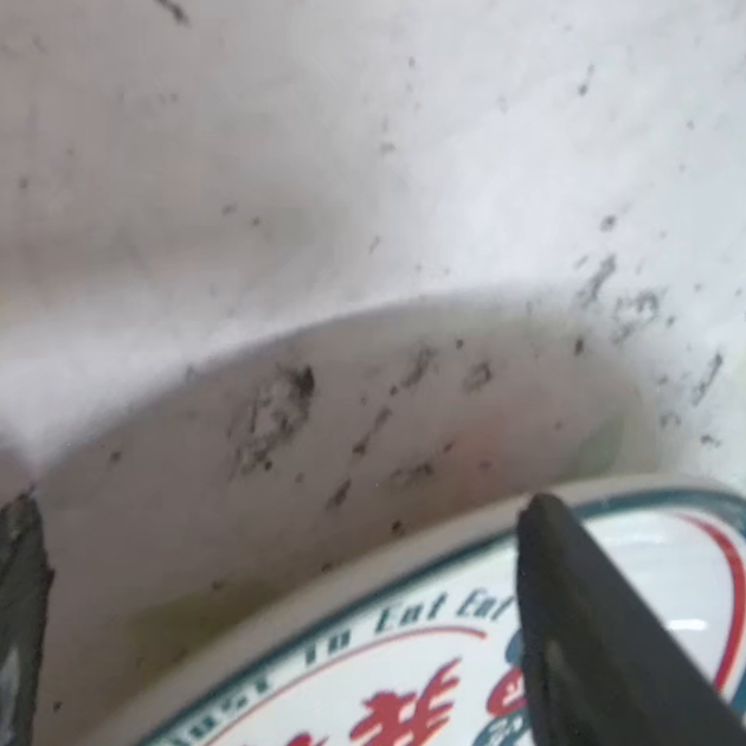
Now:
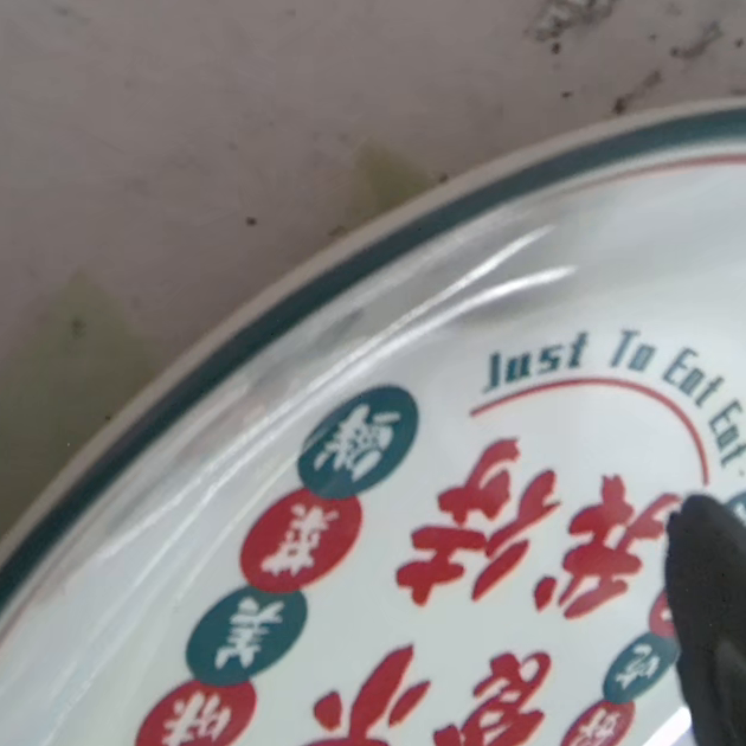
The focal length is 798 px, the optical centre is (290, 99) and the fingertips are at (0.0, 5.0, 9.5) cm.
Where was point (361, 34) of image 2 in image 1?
[74, 575]
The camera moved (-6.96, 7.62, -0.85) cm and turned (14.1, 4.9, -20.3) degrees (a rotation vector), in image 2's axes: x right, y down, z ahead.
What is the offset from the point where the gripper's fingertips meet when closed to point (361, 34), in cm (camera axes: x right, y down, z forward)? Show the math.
In image 1: (74, 575)
Lens distortion: small
Without the rotation = (74, 575) rotated by (-14.1, -4.9, 20.3) degrees = (-282, 763)
Shift in y = 763 − 34 = 729 px
Pixels from centre = 763 − 99 = 664 px
Depth = (focal length × move down − pixels from centre × move ahead) / shift = (798 × 7.62 − 664 × (-0.85)) / 729 = (6080.76 − (-564.4)) / 729 = 6645.16 / 729 = 9.1 cm
Right of the camera = (x − centre x) × depth / focal length = (361 − 290) × 9.1 / 798 = 0.8 cm
Down from the camera = (y − centre y) × depth / focal length = (34 − 99) × 9.1 / 798 = -0.7 cm
Offset = (right, down, depth) − fingertips = (0.8, -0.7, 9.1) − (0.0, 5.0, 9.5) = (0.8, -5.7, -0.4) cm
Between the fingers? no
